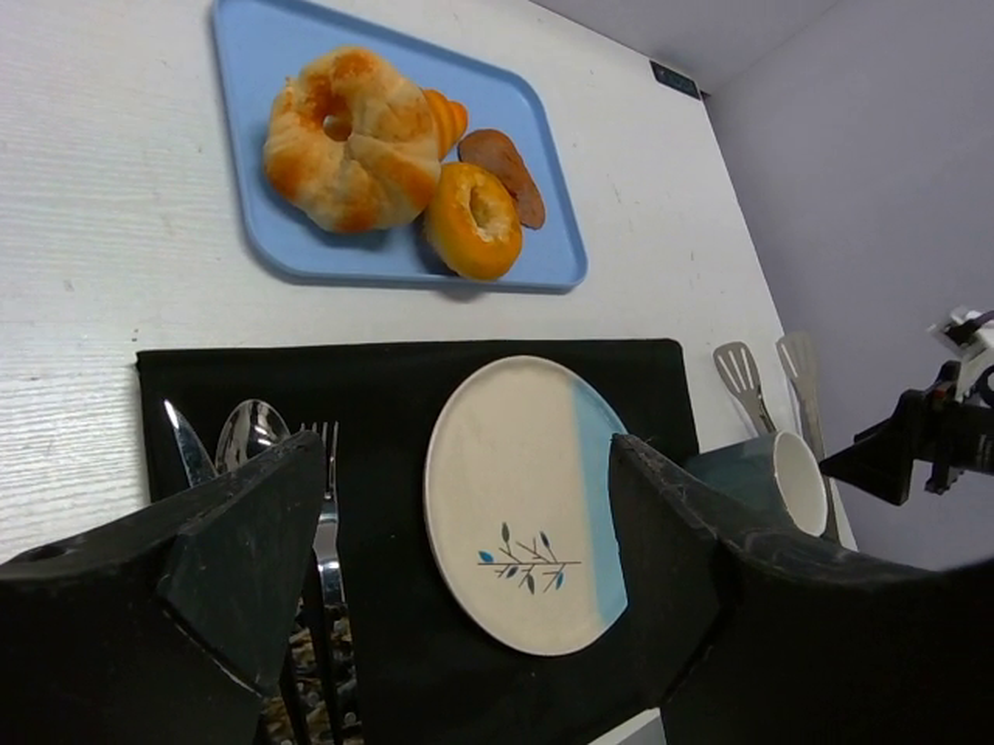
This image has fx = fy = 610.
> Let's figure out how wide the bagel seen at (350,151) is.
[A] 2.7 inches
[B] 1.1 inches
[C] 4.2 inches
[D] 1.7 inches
C
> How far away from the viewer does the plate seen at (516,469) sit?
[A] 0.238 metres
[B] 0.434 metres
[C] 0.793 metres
B
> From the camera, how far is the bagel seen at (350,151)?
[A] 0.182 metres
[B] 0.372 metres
B
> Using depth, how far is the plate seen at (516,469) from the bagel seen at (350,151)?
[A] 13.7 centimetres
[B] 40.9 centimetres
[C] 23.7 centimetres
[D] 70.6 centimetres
C
